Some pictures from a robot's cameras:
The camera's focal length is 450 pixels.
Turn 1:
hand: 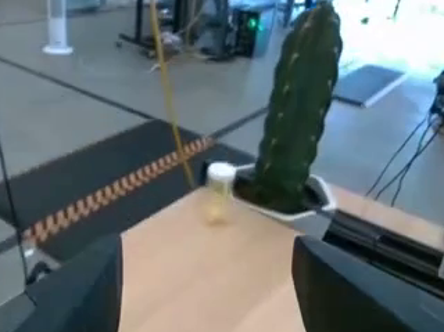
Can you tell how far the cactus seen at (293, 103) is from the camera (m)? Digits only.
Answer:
0.51
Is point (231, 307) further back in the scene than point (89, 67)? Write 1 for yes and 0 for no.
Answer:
0
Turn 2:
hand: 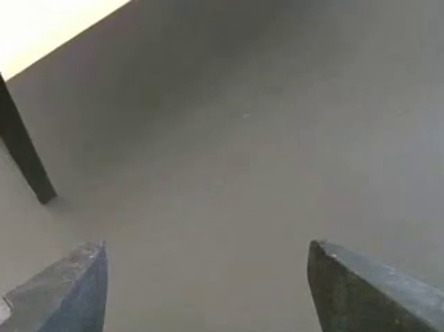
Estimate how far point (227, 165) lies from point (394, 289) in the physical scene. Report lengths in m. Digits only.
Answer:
0.22
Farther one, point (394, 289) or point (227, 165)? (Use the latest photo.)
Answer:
point (227, 165)
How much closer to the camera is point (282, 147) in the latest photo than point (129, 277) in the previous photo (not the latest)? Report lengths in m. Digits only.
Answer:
0.07
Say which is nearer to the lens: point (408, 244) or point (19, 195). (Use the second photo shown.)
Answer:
point (19, 195)
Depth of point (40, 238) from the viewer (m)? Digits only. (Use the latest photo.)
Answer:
0.26
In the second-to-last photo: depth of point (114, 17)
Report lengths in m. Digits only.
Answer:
5.60
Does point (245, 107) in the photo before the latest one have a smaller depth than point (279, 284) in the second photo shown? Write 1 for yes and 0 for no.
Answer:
0
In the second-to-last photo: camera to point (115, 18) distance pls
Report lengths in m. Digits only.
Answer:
5.55
